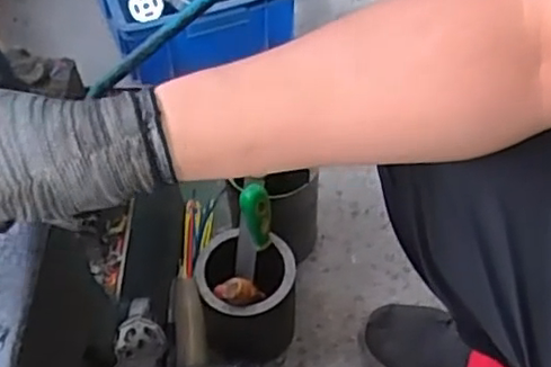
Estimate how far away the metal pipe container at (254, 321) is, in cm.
84.1
